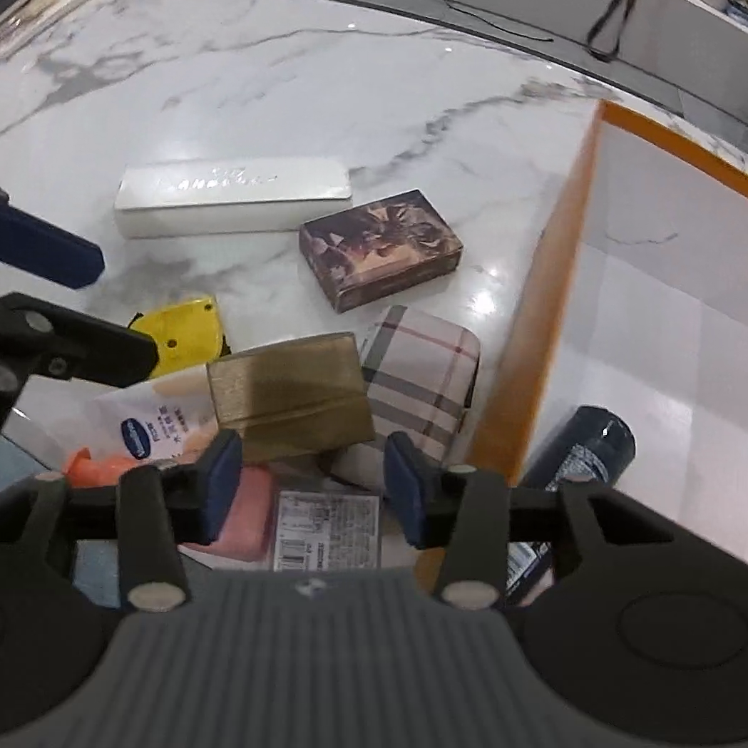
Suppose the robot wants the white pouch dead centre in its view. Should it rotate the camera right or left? left
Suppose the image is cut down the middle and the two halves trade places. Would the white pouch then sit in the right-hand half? yes
